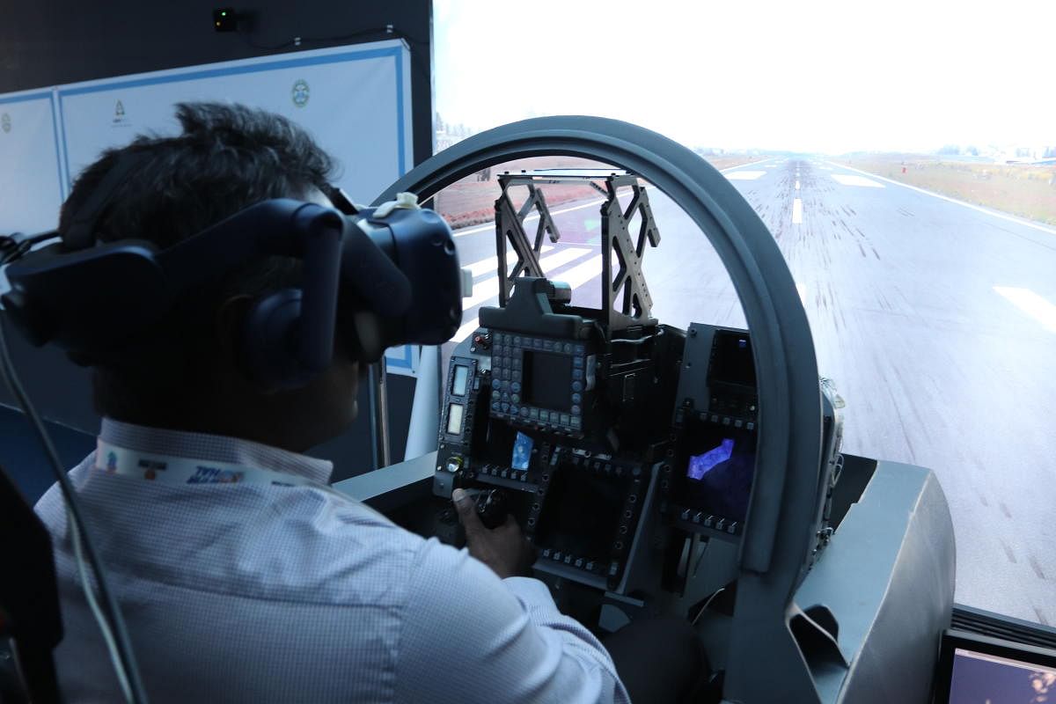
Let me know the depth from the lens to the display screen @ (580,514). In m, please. 1.40 meters
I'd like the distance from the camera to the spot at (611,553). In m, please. 1.33 meters
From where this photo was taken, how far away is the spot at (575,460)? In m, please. 1.39 meters
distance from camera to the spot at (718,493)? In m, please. 1.30 meters
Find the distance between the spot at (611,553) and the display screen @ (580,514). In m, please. 0.09 meters
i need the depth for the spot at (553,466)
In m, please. 1.41 meters
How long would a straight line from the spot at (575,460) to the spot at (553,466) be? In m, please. 0.04 meters
